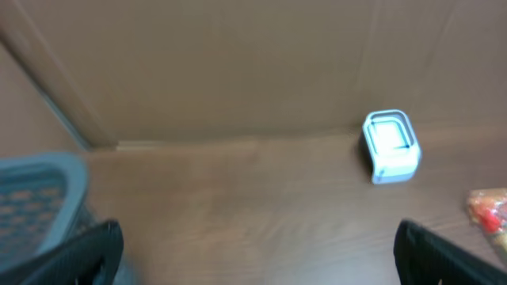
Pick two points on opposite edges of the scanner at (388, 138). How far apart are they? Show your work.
True size ≈ 15.9 cm
Endpoints: (379, 111), (402, 181)
Size in pixels = √((402 − 379)² + (181 − 111)²) = 74 px
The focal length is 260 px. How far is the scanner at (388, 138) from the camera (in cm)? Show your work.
Depth = focal length × true size ÷ size in pixels = 260 × 15.9 ÷ 74 = 55.9 cm
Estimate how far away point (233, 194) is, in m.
0.564
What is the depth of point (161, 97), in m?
0.638
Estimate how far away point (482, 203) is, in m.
0.467
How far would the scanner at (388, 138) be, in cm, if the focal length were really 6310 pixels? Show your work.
Depth = focal length × true size ÷ size in pixels = 6310 × 15.9 ÷ 74 = 1355.8 cm
